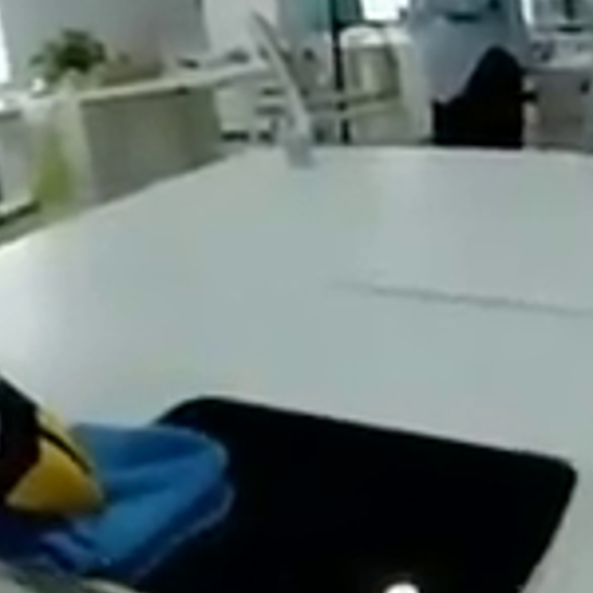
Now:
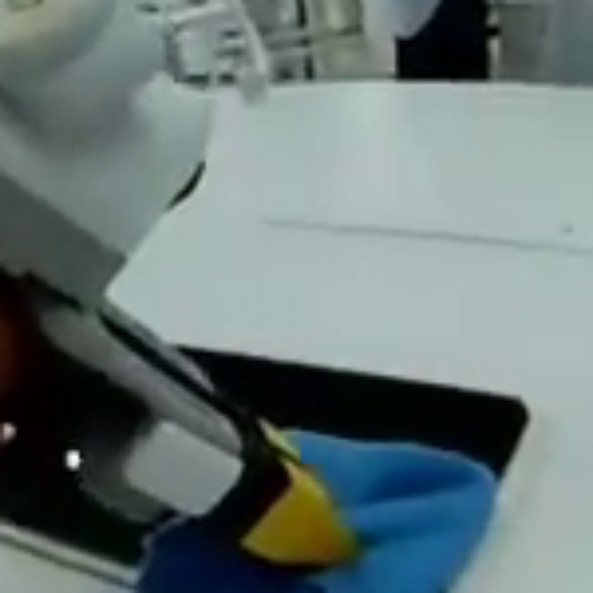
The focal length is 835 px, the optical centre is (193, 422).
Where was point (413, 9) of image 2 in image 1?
[449, 74]
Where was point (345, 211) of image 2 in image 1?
[386, 273]
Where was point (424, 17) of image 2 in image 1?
[461, 83]
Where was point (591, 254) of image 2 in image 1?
out of view
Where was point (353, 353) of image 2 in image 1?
[395, 411]
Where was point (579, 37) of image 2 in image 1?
out of view
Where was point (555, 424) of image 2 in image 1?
out of view
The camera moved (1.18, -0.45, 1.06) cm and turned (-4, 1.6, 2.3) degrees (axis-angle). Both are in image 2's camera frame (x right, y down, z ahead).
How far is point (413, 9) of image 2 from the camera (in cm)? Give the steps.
Match in image 1: (449, 74)
Lens distortion: too large to triangulate
Depth by eye ≈ 220.6 cm
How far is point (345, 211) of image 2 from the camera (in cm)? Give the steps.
Match in image 1: (386, 273)
Lens distortion: too large to triangulate
Depth by eye ≈ 63.4 cm
